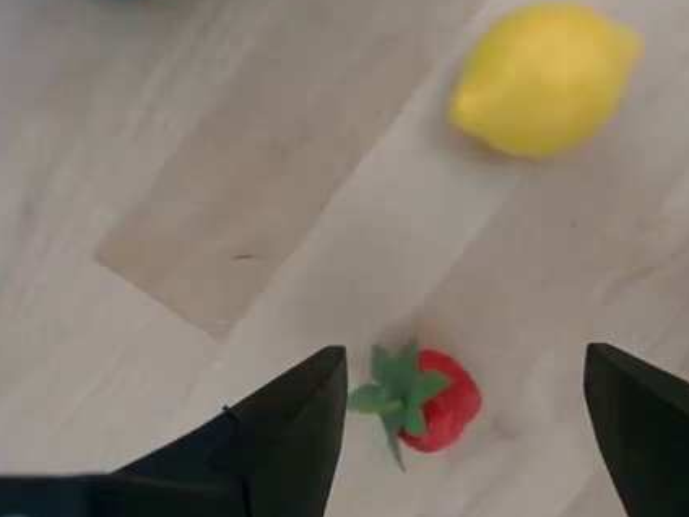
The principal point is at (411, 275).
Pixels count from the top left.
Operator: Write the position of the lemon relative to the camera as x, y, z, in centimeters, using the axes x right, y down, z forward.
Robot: (3.5, -5.3, 14.4)
